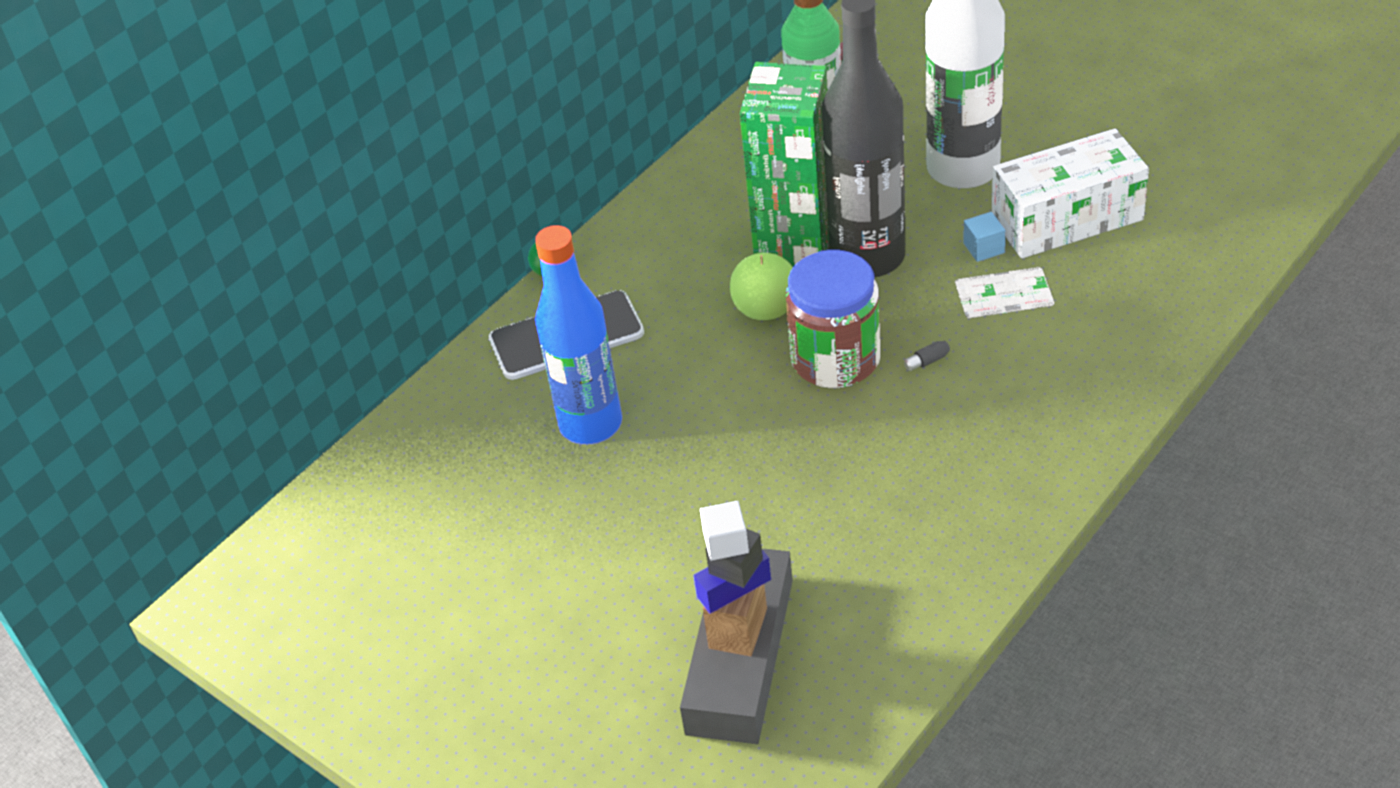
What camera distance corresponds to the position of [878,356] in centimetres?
176.0

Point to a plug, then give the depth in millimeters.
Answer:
[927,355], 1754 millimeters

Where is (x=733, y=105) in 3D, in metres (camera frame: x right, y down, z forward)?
(0.037, -0.317, 2.060)

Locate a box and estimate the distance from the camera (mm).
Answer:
(1069, 192), 1811 mm

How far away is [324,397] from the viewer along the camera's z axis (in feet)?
7.17

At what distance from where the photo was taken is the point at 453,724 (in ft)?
5.05

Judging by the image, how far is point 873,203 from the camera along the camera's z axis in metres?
1.78

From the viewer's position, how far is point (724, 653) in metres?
1.51

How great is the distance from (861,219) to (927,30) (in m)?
0.20

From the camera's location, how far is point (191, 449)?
2042mm

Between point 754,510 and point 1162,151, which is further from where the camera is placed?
point 1162,151

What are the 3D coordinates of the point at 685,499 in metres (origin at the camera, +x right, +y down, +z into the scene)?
(-0.013, 0.095, 1.681)

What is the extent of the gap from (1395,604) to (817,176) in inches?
52.76

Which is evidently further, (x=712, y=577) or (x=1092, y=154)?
(x=1092, y=154)

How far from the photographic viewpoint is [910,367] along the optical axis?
1.75m

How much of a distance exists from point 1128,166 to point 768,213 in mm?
355

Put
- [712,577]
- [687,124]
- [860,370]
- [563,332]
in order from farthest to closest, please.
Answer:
[687,124], [860,370], [563,332], [712,577]

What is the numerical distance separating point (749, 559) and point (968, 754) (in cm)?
121.6

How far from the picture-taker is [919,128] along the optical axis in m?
2.00
